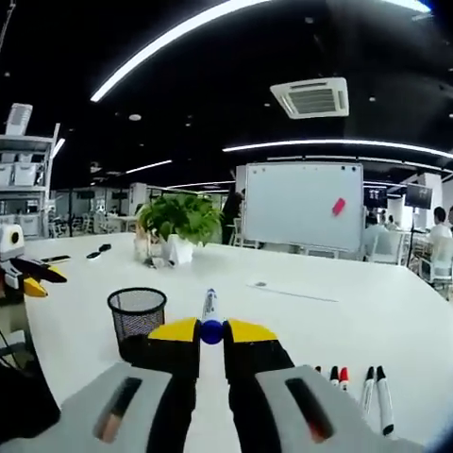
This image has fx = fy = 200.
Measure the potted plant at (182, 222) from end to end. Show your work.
Real size ≈ 25.4 cm
Edges: (162, 196), (198, 243)
Size in pixels = √((198 − 162)² + (243 − 196)²) = 59 px
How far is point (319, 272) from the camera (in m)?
0.707
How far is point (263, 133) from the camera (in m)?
3.462
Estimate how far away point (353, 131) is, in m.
2.537
